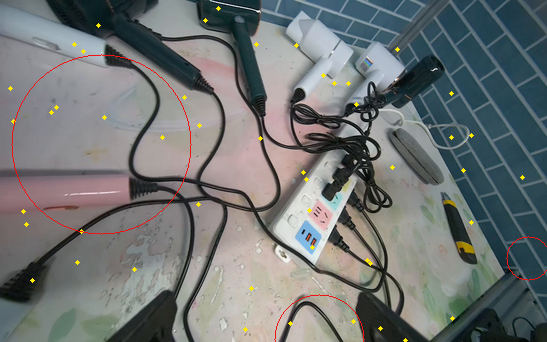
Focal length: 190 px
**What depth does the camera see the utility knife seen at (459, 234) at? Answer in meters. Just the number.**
0.445

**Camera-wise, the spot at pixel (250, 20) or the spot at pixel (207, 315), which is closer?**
spot at pixel (207, 315)

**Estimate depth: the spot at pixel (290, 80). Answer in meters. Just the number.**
0.424

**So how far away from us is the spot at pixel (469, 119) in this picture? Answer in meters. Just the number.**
0.560

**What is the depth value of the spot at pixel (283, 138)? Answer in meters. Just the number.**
0.361

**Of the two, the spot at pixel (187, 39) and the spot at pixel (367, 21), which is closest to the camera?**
spot at pixel (187, 39)

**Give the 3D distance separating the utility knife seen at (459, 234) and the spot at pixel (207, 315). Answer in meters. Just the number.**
0.563

